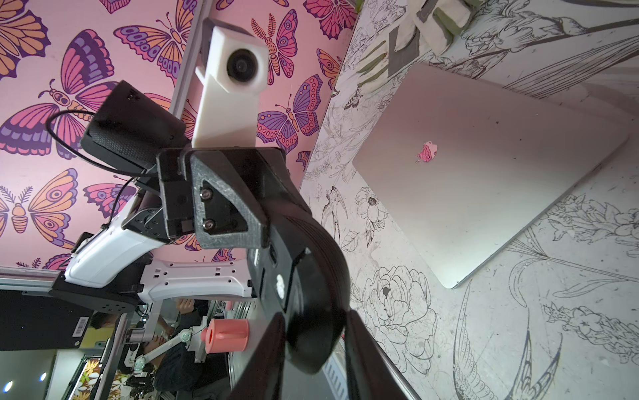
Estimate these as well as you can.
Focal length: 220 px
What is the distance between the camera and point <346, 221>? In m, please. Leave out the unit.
0.493
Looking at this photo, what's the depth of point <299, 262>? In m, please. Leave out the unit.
0.096
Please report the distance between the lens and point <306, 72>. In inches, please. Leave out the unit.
29.0
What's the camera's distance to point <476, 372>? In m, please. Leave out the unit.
0.244
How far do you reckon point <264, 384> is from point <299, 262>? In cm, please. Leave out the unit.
4.2
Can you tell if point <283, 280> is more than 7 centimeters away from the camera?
yep
